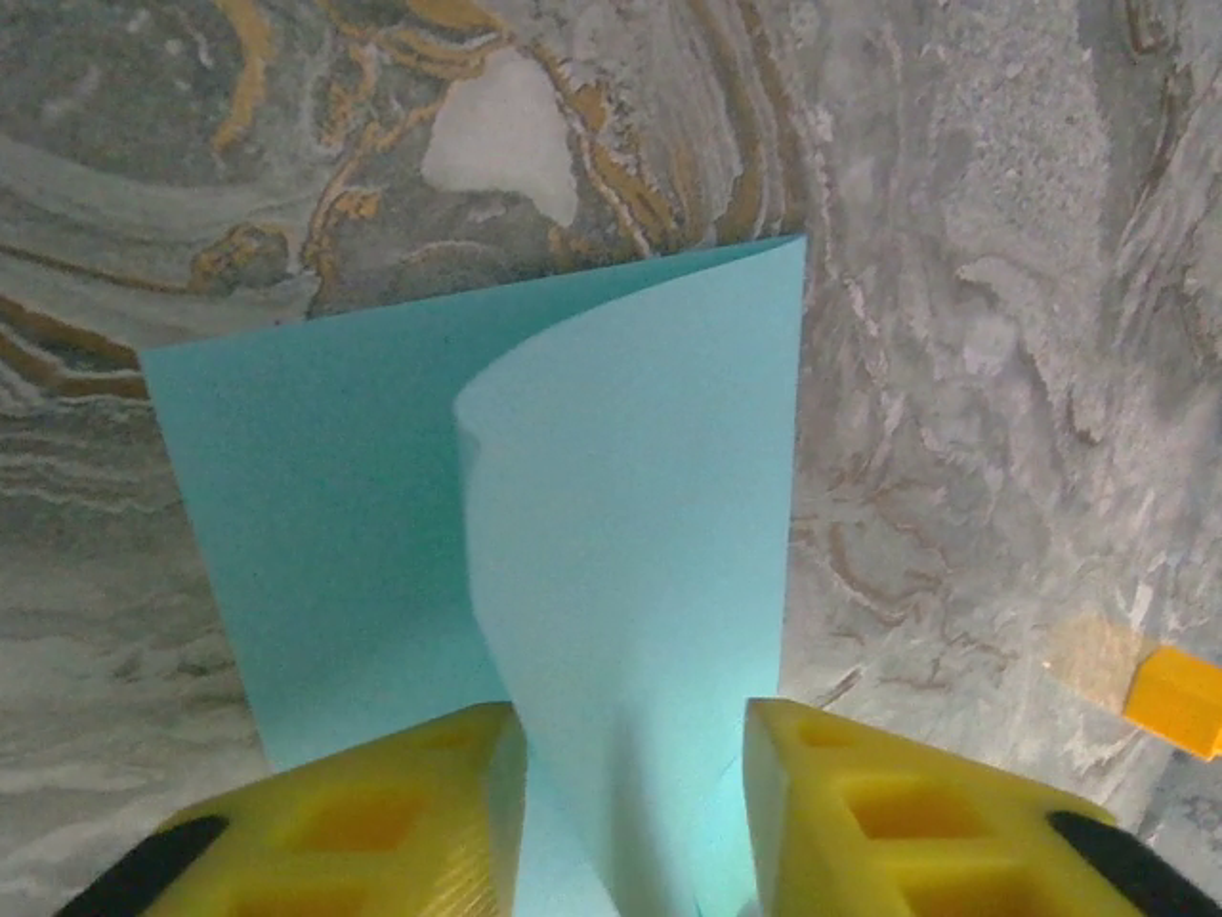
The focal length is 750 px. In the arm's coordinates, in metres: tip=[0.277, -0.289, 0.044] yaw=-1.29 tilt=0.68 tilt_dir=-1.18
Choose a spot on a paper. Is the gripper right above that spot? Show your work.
Paper: pixel (617, 438)
Going straight down, the gripper lands at: (514, 638)
Gap right in the image ≈ 0.020 m
Gap up in the image ≈ 0.029 m
Image right, in the arm's axes = (cos(yaw), sin(yaw)) = (cos(-1.29), sin(-1.29)) = (0.277, -0.961)
Image up, in the arm's axes = (-sin(yaw), cos(yaw)) = (0.961, 0.277)
Move = gap right × image right + gap up × image up = 0.020 × (0.277, -0.961) + 0.029 × (0.961, 0.277) = (0.033, -0.011) m
New position = tip + move = (0.277, -0.289) + (0.033, -0.011) = (0.310, -0.300) m
Length of the move = √(0.033² + (-0.011)²) = 0.035 m
Lined up (within 0.02 m)? 0.035 ≥ 0.02, so no
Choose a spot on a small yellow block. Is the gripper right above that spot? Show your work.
Small yellow block: pixel (1177, 686)
Going straight down, the gripper lands at: (514, 638)
Gap right in the image ≈ 0.345 m
Gap up in the image ≈ -0.170 m
Image right, in the arm's axes = (cos(yaw), sin(yaw)) = (cos(-1.29), sin(-1.29)) = (0.277, -0.961)
Image up, in the arm's axes = (-sin(yaw), cos(yaw)) = (0.961, 0.277)
Move = gap right × image right + gap up × image up = 0.345 × (0.277, -0.961) + (-0.170) × (0.961, 0.277) = (-0.068, -0.379) m
New position = tip + move = (0.277, -0.289) + (-0.068, -0.379) = (0.209, -0.668) m
Length of the move = √((-0.068)² + (-0.379)²) = 0.385 m
Lined up (within 0.02 m)? 0.385 ≥ 0.02, so no
